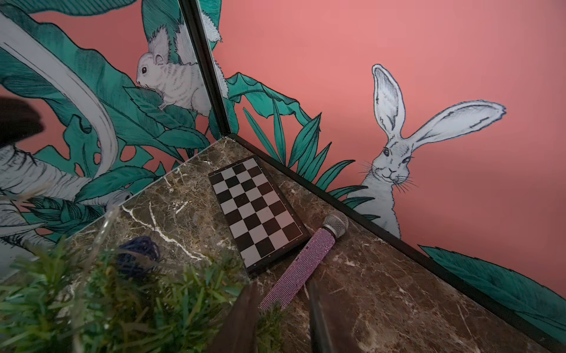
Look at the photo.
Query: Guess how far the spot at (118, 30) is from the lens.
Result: 41.0 cm
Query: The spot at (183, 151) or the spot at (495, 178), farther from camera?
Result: The spot at (183, 151)
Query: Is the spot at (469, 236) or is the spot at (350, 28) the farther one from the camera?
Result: The spot at (469, 236)
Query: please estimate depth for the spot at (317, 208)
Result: 48.1 cm
